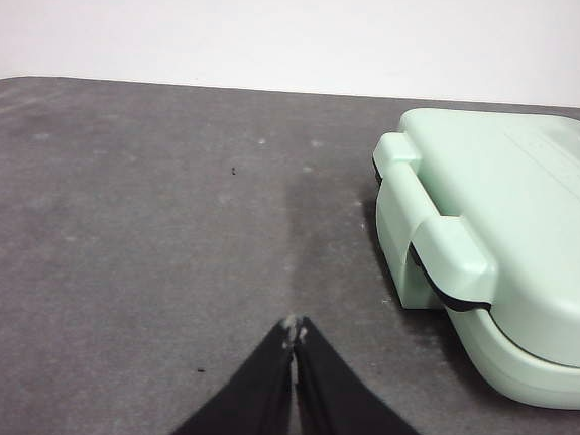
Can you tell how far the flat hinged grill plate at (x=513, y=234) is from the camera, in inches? 9.0 in
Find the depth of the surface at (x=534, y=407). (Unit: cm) 24.7 cm
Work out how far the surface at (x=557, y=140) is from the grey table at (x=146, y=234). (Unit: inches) 12.5 in
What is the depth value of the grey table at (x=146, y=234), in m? 0.355 m
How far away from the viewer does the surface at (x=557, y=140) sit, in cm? 34.4 cm
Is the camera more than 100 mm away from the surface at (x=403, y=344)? Yes
